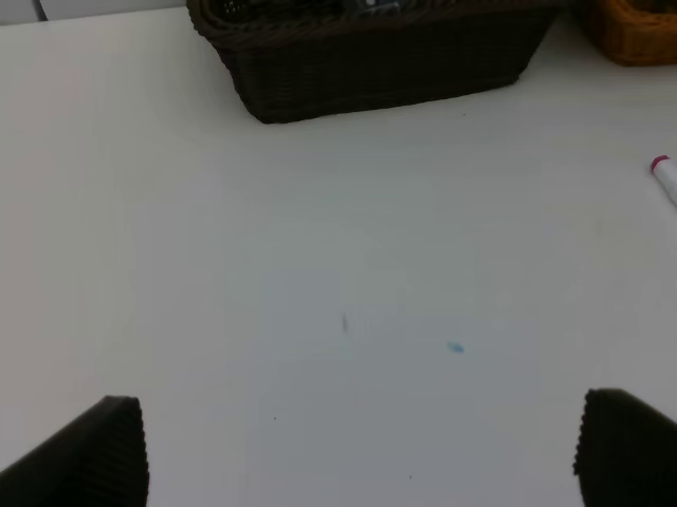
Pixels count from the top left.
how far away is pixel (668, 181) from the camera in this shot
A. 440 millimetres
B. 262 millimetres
A
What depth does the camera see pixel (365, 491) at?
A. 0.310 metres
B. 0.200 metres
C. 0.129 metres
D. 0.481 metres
A
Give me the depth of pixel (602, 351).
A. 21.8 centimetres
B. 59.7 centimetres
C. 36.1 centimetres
C
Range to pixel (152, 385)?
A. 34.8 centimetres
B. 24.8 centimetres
A
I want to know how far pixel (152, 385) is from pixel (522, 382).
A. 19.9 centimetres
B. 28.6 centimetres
A
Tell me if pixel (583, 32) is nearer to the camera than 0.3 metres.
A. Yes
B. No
B
